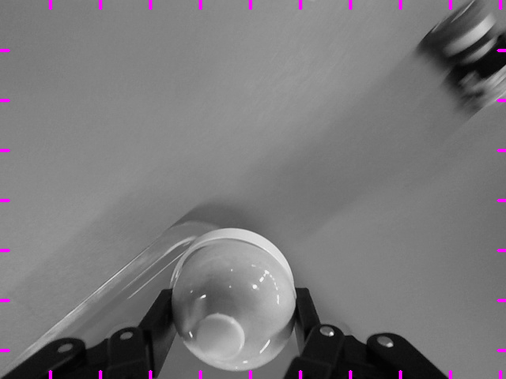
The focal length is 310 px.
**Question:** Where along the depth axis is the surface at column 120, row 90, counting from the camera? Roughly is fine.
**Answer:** 24 cm

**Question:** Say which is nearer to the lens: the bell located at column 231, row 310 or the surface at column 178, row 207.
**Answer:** The bell located at column 231, row 310

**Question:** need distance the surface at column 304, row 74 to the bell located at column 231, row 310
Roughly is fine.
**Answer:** 20 cm

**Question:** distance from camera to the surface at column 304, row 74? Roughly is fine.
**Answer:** 25 cm

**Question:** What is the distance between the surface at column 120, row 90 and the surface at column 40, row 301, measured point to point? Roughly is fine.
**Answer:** 19 cm

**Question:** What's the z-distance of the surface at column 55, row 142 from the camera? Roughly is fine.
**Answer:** 25 cm

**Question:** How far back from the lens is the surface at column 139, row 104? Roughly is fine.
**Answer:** 25 cm

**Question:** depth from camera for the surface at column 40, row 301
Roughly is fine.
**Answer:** 26 cm

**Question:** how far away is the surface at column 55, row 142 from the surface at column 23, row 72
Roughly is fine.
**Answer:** 6 cm

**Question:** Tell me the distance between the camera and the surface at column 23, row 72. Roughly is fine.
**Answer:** 24 cm

